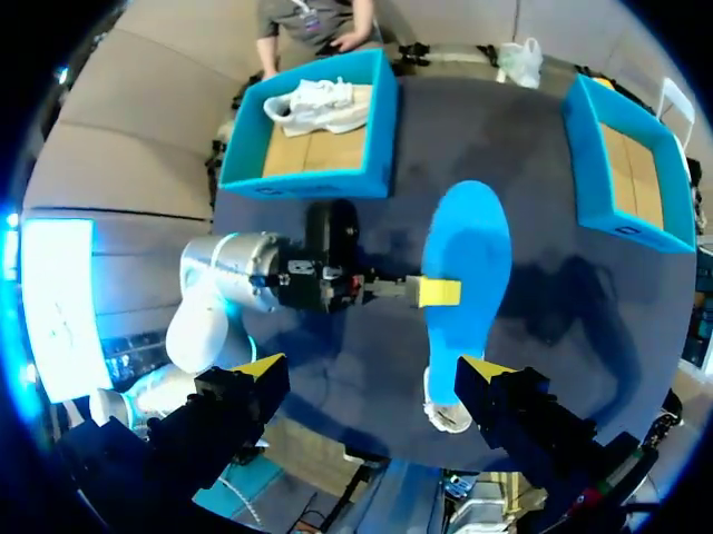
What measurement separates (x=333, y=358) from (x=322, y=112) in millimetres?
561

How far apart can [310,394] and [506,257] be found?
22.46 inches

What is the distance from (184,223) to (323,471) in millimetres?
2389

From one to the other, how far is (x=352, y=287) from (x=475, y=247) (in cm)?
12.0

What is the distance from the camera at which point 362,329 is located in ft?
1.620

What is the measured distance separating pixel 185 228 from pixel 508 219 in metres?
1.941

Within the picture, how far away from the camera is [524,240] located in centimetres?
38.1

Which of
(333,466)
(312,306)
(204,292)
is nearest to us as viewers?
(312,306)

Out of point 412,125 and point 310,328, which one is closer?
point 412,125

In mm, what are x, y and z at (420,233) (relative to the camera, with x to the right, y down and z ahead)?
(93, -79, 445)

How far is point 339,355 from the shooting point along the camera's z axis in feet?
1.693

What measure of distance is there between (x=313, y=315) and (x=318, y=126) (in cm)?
45.0

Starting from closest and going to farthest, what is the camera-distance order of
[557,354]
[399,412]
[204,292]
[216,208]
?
[204,292] → [557,354] → [399,412] → [216,208]

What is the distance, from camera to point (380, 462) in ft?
3.093

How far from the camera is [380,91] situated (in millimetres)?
329

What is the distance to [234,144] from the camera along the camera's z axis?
0.438 metres

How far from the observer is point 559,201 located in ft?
1.138

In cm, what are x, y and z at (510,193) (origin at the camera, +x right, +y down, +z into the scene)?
(27.0, -15.8, 38.3)

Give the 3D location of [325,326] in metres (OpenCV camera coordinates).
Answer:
(-0.107, 0.122, 0.523)

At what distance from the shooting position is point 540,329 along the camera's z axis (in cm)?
37.4

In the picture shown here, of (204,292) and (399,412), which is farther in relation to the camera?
(399,412)

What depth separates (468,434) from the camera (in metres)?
0.423

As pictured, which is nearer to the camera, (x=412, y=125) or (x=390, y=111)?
(x=390, y=111)
